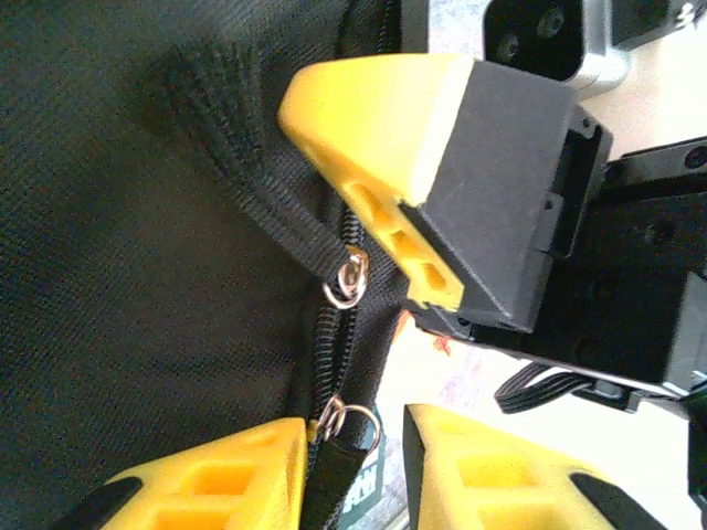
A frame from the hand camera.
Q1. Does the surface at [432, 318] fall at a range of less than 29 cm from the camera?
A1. Yes

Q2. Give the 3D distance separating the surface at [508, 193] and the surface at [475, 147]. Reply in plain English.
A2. About 1.3 cm.

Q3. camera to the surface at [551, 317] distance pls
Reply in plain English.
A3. Around 10.6 cm.

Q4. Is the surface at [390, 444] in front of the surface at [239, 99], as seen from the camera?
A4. No

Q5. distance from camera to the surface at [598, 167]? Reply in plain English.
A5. That's 11.4 cm.

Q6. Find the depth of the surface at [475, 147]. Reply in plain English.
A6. Estimated at 9.0 cm.

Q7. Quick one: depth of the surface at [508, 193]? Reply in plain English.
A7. About 9.4 cm from the camera.

